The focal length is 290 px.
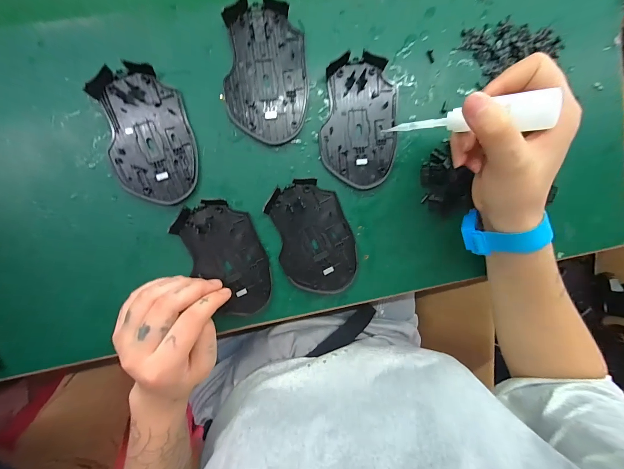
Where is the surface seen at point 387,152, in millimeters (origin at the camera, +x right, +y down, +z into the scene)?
(73, -79, 276)

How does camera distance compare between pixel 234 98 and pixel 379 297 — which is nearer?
pixel 234 98

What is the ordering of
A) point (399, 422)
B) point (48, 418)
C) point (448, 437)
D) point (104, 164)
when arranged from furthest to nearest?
point (48, 418) → point (104, 164) → point (399, 422) → point (448, 437)

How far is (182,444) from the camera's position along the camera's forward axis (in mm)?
289

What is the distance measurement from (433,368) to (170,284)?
10.50 inches

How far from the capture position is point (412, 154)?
0.282m

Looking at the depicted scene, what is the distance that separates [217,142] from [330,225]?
0.129 metres

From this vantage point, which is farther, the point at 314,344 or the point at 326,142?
the point at 314,344

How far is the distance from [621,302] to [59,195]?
3.014ft

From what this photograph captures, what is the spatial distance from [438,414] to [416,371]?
0.064m

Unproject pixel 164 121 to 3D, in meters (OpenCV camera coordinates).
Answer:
(-0.131, -0.100, 0.253)

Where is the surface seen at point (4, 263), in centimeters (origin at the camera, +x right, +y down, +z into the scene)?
(-29.5, 2.7, 27.4)

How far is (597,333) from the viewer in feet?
1.983

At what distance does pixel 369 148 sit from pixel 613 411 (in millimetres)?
302

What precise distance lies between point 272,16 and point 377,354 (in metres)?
0.352

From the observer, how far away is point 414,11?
266 mm

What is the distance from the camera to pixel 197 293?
237 millimetres

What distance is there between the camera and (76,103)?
0.815ft

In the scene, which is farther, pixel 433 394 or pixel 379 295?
pixel 379 295

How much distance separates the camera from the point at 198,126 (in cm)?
25.6

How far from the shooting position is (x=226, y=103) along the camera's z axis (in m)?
0.256

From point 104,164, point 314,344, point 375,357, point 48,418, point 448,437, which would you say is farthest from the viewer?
point 48,418

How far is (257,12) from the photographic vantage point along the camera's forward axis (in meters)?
0.247
